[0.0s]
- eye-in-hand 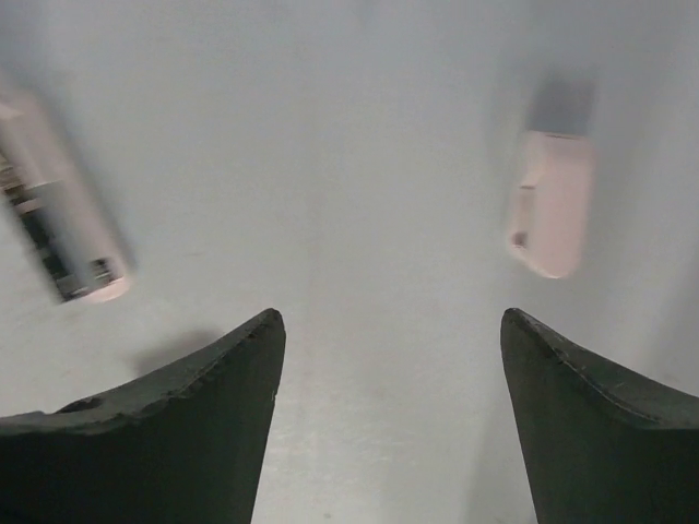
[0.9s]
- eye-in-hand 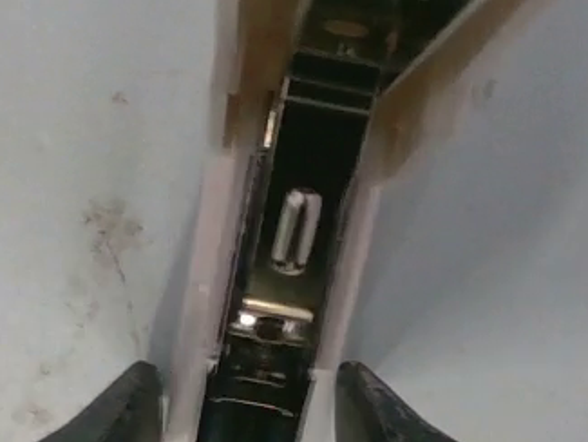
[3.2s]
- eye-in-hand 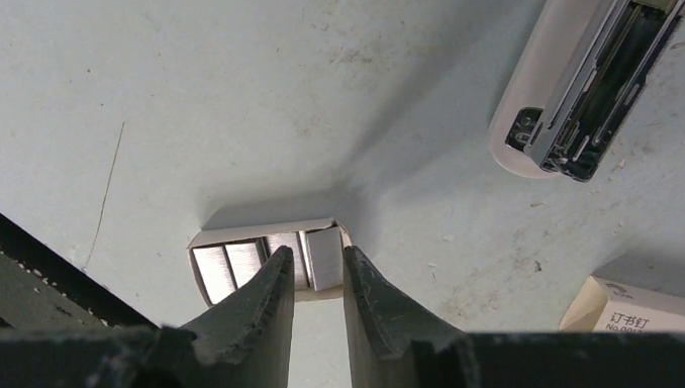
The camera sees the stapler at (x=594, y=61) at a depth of 0.110 m.
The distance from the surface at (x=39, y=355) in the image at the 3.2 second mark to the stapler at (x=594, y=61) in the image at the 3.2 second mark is 0.124 m.
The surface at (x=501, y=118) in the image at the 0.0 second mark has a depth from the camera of 0.224 m.
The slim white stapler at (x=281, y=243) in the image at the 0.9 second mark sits 0.121 m from the camera.
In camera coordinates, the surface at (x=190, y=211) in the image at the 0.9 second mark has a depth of 0.143 m.
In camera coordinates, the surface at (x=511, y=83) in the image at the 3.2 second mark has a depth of 0.141 m.
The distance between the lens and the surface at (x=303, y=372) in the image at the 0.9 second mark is 0.126 m.
